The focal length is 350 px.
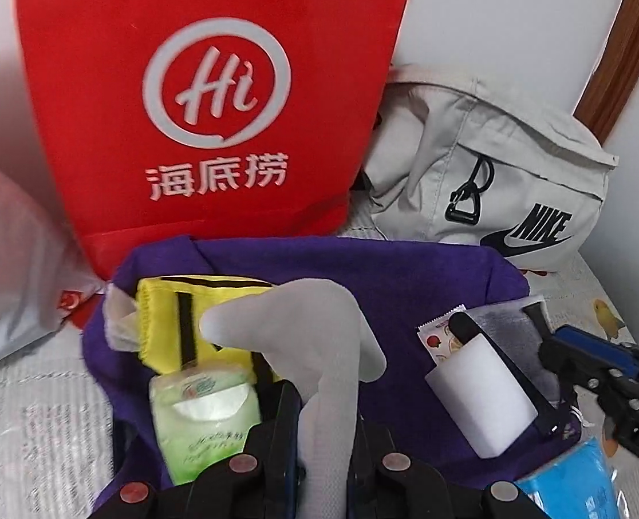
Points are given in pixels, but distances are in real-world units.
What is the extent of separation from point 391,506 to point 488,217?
11.15 inches

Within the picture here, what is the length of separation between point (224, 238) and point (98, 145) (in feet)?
0.405

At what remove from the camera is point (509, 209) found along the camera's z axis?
289 millimetres

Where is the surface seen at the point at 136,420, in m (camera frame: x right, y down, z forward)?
(-0.105, 0.088, 0.165)

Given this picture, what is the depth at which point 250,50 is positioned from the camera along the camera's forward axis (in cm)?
17.0

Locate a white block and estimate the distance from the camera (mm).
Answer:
(482,400), 211 mm

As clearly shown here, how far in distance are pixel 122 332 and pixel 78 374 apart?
7.3cm

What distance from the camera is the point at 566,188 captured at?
1.002 feet

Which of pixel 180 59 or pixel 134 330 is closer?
pixel 180 59

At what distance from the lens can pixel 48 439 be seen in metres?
0.162

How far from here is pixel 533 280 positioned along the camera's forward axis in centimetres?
37.3

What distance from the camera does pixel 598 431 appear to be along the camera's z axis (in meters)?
0.242

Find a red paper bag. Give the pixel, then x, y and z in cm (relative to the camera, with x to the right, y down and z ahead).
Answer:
(208, 80), at (-6.2, -10.3, 17.4)

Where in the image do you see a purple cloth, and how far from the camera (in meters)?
(414, 280), 0.307 meters

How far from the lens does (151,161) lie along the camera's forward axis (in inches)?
7.84

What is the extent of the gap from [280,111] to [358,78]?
56 millimetres

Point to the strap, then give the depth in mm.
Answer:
[523,384], 230 mm

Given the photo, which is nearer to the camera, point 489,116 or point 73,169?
point 73,169

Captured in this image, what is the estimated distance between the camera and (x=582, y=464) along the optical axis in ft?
0.528

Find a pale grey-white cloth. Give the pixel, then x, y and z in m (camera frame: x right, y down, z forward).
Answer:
[328,366], at (0.003, 0.031, 0.099)

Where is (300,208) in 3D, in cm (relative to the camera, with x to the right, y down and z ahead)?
(-1.5, -4.1, 27.8)

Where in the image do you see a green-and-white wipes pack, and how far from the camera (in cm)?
(202, 418), 15.4 cm
